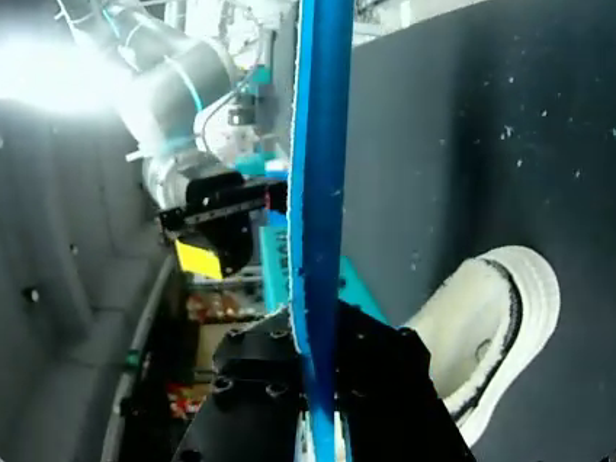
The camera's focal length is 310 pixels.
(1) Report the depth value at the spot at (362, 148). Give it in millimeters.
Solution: 465 millimeters
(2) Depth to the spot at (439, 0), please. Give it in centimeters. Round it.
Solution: 110 centimeters
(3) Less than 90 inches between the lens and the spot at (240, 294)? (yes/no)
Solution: No
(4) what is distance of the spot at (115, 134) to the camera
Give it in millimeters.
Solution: 4168 millimeters
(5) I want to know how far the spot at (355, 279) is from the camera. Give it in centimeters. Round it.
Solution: 53 centimeters
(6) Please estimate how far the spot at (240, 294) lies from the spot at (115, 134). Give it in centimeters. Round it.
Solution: 329 centimeters
